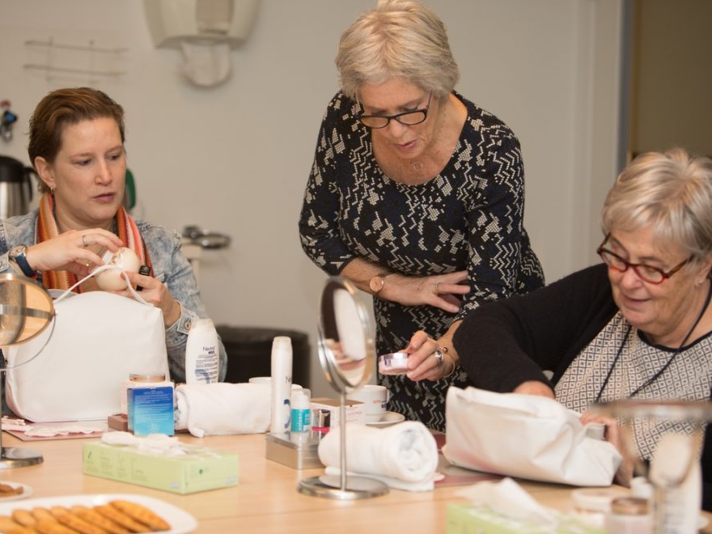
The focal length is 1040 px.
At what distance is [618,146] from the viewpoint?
15.2 ft

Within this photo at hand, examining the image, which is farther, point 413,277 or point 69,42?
point 69,42

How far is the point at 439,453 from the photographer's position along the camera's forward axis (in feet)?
5.74

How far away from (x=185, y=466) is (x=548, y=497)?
51 centimetres

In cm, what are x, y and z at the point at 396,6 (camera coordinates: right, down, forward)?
(8, -53, 212)

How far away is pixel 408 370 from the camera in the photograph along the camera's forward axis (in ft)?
6.66

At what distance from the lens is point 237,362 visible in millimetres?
3846

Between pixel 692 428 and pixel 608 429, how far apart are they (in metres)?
0.15

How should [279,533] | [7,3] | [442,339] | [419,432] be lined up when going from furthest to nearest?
[7,3] > [442,339] > [419,432] > [279,533]

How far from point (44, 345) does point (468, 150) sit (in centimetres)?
98

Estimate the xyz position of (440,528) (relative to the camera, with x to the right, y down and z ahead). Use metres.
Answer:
(0.11, 0.33, 1.31)

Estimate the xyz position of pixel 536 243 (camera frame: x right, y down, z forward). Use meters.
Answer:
(0.86, -0.11, 4.93)

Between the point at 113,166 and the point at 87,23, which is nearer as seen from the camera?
the point at 113,166

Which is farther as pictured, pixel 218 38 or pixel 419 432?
pixel 218 38

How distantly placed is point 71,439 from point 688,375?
1064 mm

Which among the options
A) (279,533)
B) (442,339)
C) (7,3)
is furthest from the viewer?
(7,3)

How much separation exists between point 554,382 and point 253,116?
273 centimetres

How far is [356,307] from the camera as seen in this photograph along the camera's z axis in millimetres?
1408

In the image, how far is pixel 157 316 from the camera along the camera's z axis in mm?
2097

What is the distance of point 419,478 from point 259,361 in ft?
7.91

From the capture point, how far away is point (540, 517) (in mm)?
1177

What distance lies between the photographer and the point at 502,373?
1.74 metres

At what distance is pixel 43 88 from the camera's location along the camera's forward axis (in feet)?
13.5
